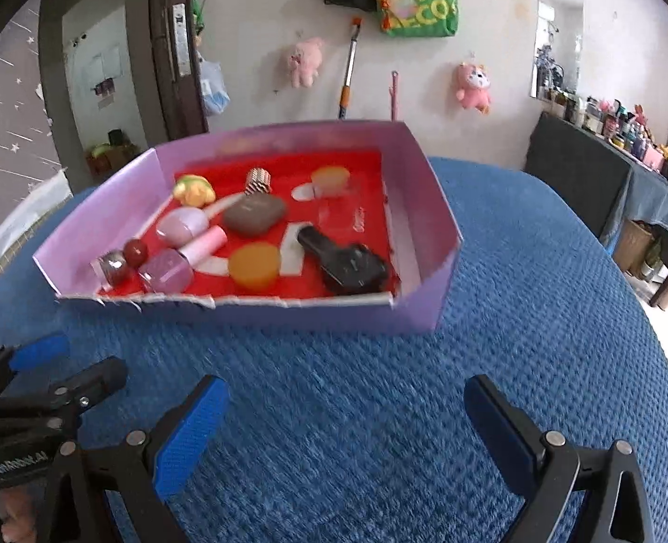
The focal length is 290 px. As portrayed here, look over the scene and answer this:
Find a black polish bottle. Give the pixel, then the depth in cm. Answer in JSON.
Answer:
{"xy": [344, 260], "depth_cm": 17.7}

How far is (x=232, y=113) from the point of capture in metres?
1.236

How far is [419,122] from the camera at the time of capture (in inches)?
46.36

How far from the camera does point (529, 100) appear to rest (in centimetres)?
98.9

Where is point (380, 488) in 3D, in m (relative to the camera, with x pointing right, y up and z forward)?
(0.019, -0.094, 0.098)

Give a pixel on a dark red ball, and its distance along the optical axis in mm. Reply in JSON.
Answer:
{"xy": [136, 251], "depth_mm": 210}

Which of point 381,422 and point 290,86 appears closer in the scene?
point 381,422

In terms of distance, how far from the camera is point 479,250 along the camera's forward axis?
0.216 meters

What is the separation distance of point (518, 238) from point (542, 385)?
0.499 feet

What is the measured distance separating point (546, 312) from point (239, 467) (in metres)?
0.214

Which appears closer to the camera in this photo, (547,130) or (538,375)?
(538,375)

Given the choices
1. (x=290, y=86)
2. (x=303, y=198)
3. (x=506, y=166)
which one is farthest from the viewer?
(x=506, y=166)

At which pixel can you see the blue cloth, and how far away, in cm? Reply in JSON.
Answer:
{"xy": [391, 415], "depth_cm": 12.4}

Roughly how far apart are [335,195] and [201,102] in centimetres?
67.6

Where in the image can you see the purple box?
(419, 232)

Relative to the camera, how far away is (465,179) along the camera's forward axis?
32.4 centimetres

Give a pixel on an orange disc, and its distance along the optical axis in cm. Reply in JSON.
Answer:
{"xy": [255, 266], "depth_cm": 18.6}

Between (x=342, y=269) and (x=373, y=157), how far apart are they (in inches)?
6.92

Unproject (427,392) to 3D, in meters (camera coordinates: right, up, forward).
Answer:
(0.047, -0.061, 0.132)

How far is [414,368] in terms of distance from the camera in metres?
0.143

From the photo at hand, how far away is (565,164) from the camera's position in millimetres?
884

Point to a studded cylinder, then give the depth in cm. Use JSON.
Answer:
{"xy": [258, 180], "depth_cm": 27.6}

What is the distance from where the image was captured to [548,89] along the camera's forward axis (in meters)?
0.916
